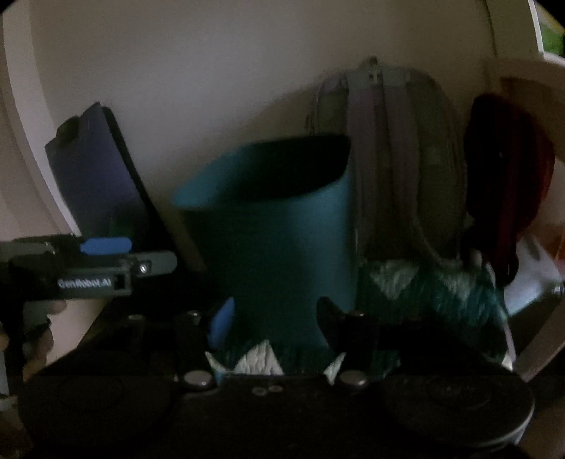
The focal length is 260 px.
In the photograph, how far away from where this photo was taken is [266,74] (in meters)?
0.579

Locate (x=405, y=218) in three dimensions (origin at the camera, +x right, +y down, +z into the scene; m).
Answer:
(0.256, -0.047, 0.455)

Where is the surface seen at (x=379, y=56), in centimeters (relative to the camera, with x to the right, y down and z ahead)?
(25.1, -43.4, 46.2)

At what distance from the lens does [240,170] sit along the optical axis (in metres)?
0.460

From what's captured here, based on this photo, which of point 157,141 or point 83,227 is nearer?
point 157,141

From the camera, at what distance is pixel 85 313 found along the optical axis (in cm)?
114.5

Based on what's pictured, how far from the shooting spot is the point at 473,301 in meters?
0.379

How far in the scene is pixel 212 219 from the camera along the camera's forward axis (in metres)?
0.273

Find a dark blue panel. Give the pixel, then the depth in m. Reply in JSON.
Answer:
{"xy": [99, 177], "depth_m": 0.855}

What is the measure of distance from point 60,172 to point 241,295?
1.157m

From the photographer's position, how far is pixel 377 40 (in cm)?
43.6

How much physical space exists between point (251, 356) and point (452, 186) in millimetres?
497

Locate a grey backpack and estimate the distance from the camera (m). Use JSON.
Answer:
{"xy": [399, 159], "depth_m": 0.446}

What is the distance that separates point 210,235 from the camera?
0.954ft

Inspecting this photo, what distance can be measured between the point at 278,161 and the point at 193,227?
0.220 m

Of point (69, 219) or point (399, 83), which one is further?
point (69, 219)

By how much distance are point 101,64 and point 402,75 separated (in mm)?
968

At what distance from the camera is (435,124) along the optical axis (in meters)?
0.411

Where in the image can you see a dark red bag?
(505, 184)

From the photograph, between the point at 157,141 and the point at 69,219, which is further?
the point at 69,219
